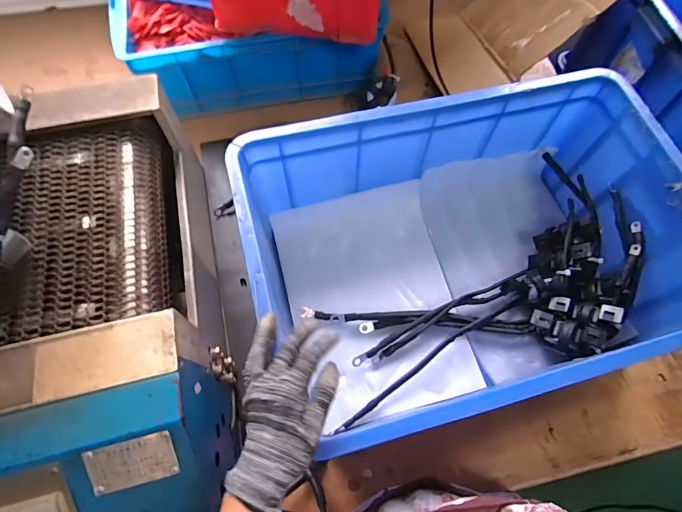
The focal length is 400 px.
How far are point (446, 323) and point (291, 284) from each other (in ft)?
0.90

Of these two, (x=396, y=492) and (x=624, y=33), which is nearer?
(x=396, y=492)

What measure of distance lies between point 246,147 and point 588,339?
1.844ft

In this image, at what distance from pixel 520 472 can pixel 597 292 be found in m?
0.31

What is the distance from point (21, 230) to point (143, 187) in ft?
0.51

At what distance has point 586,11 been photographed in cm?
77.9

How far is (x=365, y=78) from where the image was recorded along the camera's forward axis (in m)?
0.86

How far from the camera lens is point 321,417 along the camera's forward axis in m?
0.36

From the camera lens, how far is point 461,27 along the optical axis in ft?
3.02

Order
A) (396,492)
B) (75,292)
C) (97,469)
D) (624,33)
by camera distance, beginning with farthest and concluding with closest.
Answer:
(624,33), (75,292), (396,492), (97,469)

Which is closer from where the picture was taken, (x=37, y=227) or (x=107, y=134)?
(x=37, y=227)

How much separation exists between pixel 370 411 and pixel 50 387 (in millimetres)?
399

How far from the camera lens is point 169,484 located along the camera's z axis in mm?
418

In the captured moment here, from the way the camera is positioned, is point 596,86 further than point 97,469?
Yes

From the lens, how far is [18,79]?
2.995 feet

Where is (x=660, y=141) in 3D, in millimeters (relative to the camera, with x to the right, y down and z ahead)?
(466, -166, 562)

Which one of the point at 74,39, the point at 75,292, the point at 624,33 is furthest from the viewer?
the point at 74,39

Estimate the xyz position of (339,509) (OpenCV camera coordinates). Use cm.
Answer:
(-0.2, 36.6, 56.9)

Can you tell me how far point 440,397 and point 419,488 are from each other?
0.19 metres

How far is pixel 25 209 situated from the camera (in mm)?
547

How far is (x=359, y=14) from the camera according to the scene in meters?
0.69

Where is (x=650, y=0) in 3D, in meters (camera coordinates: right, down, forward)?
(0.568, -0.468, 0.712)

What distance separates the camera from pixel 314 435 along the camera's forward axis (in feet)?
1.17
